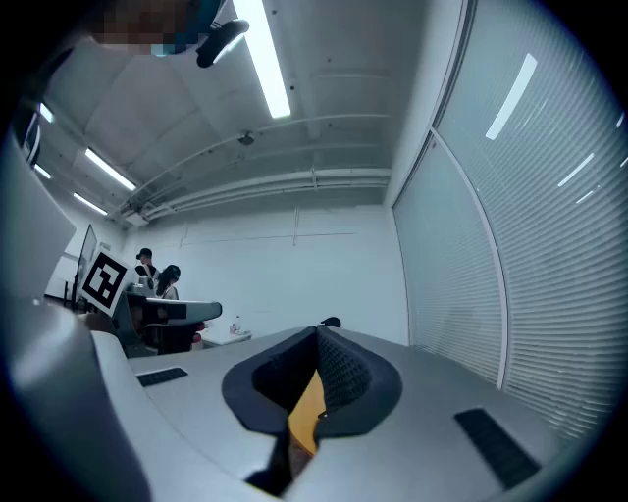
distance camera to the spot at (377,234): 229.1 cm.
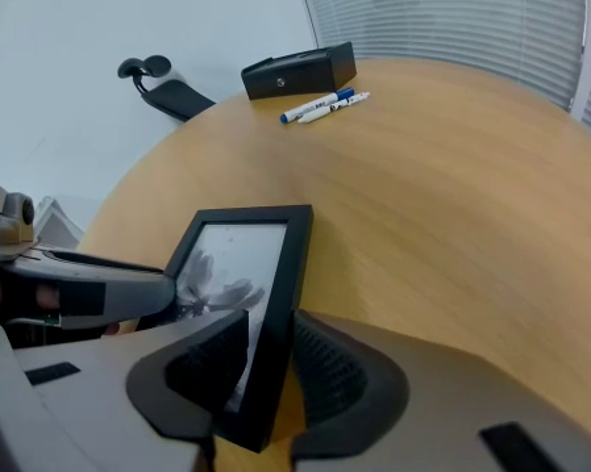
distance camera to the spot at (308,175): 19.7 cm.
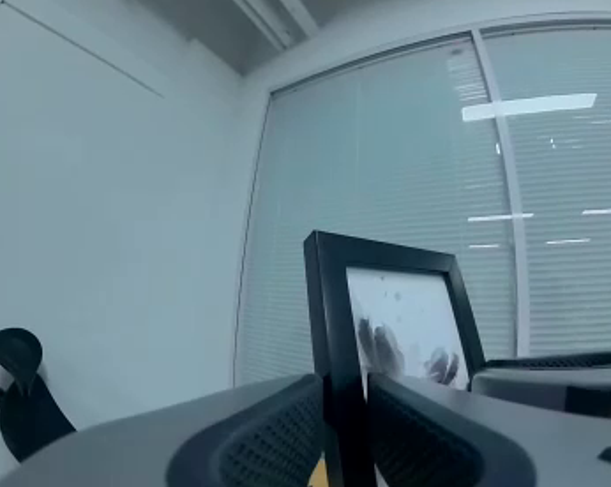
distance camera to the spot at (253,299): 134.1 cm.
